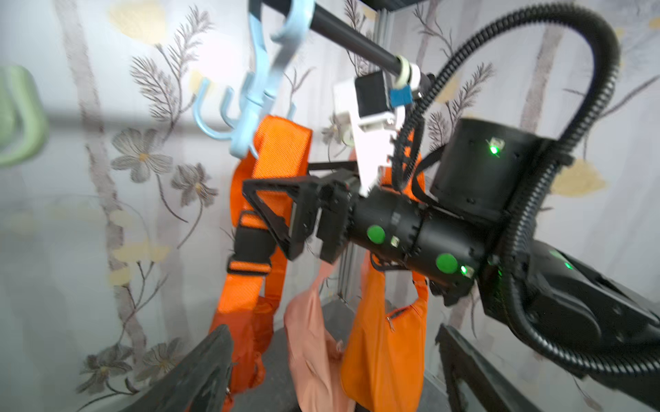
[request] If the gripper were to line up with the fabric at (289, 166), would it shift left or right? Answer in JSON.
[reply] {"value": "left"}
[request] By how much should the gripper move forward to bring its tips level with the fabric at (289, 166)? (Unit: centimeters) Answer in JSON.
[reply] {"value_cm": 12.9}
